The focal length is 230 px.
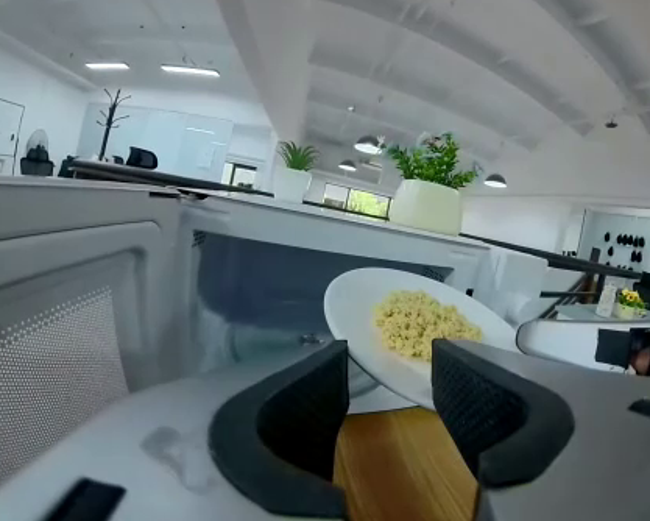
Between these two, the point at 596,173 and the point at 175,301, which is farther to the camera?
the point at 596,173

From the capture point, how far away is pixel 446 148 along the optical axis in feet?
1.101

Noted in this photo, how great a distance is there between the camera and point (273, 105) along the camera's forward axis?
9.116 feet

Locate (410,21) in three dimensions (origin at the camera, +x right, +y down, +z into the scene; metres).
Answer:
(0.904, -3.036, 1.957)

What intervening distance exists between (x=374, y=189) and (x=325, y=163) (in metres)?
1.521

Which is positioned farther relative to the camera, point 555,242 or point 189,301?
point 555,242

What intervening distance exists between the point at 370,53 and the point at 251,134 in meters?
2.977

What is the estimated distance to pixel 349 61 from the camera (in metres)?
3.080

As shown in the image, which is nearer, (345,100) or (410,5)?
(410,5)

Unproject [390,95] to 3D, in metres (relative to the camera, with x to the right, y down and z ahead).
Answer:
(1.094, -3.066, 3.638)

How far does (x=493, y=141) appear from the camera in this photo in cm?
396.9

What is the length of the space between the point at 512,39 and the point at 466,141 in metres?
2.973

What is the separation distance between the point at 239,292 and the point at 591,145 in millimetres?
5887

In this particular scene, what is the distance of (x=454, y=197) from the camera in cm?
33.5

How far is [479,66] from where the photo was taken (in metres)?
2.243

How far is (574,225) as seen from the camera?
10.131 feet

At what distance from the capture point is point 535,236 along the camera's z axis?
3895 millimetres

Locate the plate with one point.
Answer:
(356, 311)
